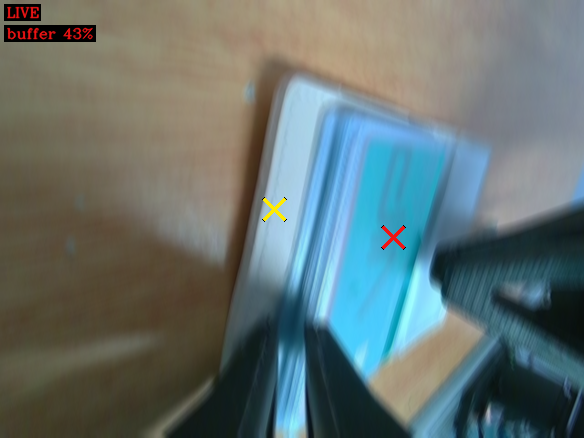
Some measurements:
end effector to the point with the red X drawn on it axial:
1.1 inches.
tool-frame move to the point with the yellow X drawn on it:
0.2 inches left, 1.5 inches up and 0.1 inches forward.
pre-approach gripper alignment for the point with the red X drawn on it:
1.3 inches right and 0.6 inches up.
